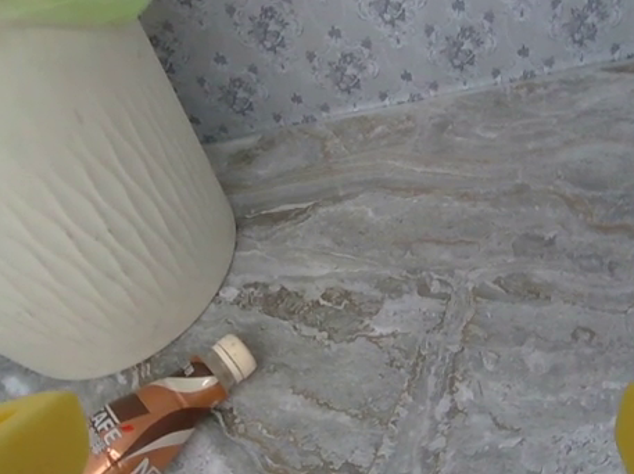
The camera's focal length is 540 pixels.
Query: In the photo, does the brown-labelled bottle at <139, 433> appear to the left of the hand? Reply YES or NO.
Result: YES
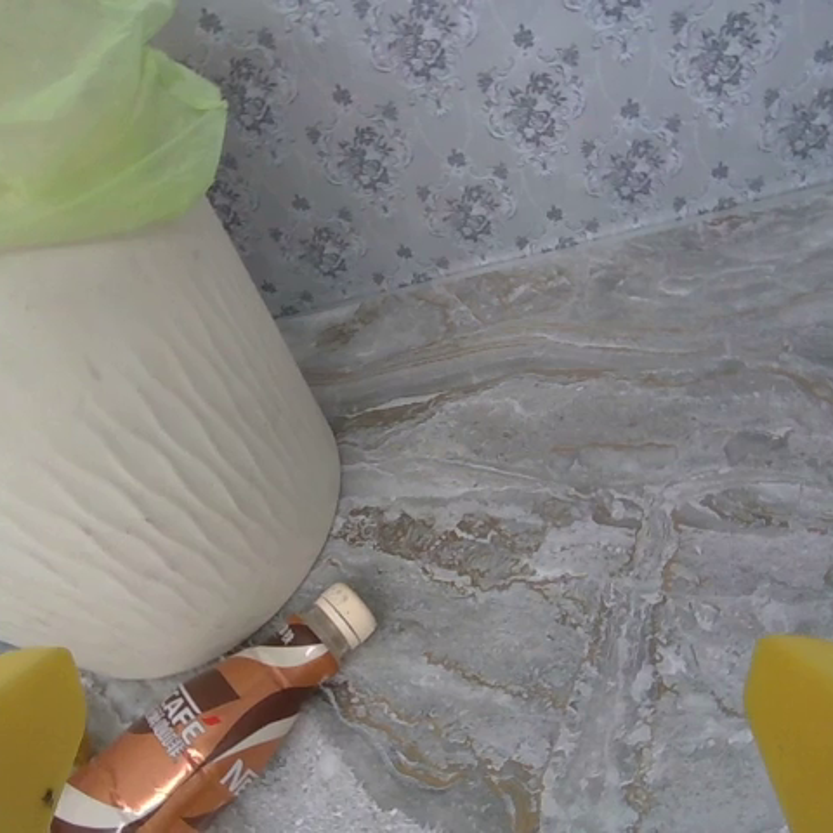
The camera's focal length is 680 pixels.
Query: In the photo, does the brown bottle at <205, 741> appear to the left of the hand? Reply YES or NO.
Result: YES
